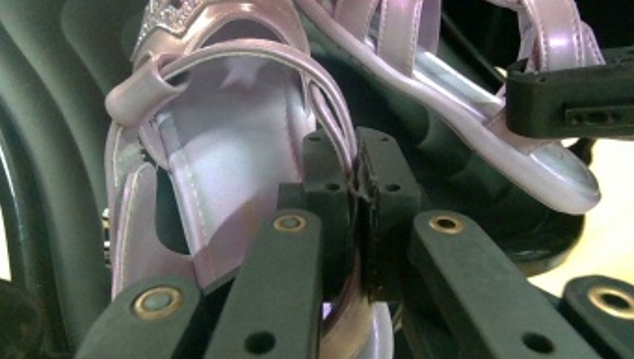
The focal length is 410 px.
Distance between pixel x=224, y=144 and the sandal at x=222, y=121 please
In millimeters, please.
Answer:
Roughly 7 millimeters.
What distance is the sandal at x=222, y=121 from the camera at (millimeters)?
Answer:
I'd estimate 130 millimeters.
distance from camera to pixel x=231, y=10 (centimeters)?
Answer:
The camera is 11.2 centimeters from pixel x=231, y=10.
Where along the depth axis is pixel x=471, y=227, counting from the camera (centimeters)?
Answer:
Looks like 7.8 centimeters.
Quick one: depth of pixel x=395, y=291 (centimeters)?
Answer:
9.0 centimeters, roughly.
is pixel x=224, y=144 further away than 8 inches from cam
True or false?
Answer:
False
